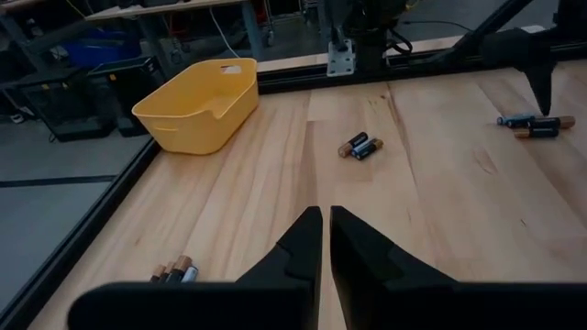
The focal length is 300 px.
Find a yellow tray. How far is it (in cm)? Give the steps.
Location: (204, 86)
Endpoints: (157, 141), (256, 70)
Size in pixels = sqrt((256 - 157)^2 + (141 - 70)^2) = 122 px
Physical size: about 21.4 cm
Depth = focal length * physical size / size in pixels = 300 * 21.4 / 122 = 52.6 cm
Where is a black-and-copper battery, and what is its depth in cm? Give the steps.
Location: (345, 149)
Endpoints: (340, 154), (366, 134)
Size in pixels = sqrt((366 - 340)^2 + (154 - 134)^2) = 33 px
Physical size: about 4.6 cm
Depth = focal length * physical size / size in pixels = 300 * 4.6 / 33 = 41.8 cm
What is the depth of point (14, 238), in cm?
162.9
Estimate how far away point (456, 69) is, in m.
0.521
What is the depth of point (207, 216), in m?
0.359
